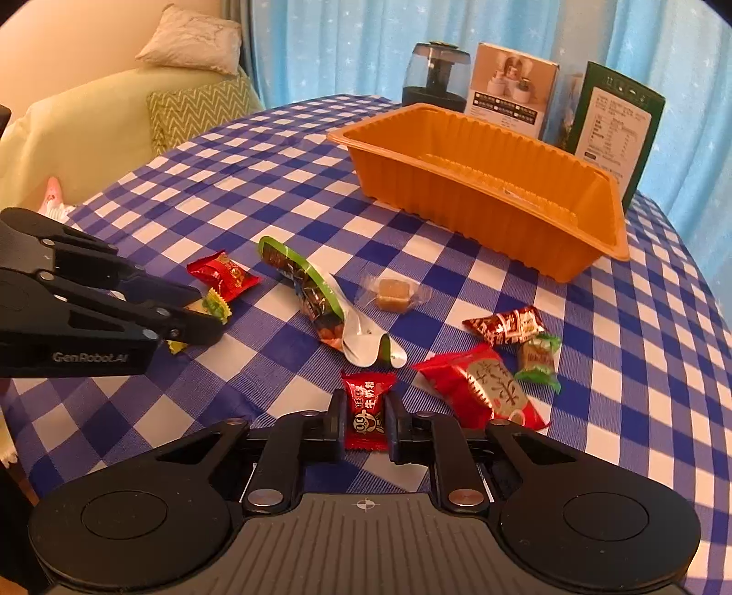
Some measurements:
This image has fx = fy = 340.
Measure the straight-line distance from the large red packet near (485, 386) to the spot at (349, 28).
A. 115.9 centimeters
B. 251.1 centimeters
A
Measure the straight-line distance from the spot at (323, 368) to the small red candy near (366, 409).
A. 3.8 centimeters
B. 6.2 centimeters
B
Measure the straight-line distance from the spot at (592, 222) to the spot at (194, 397).
A. 248.5 centimeters
B. 133.0 centimeters
C. 38.1 centimeters
D. 71.2 centimeters
C
Measure the straight-line distance from the spot at (386, 418) to the spot at (387, 173).
A. 23.3 centimeters
B. 13.5 centimeters
A
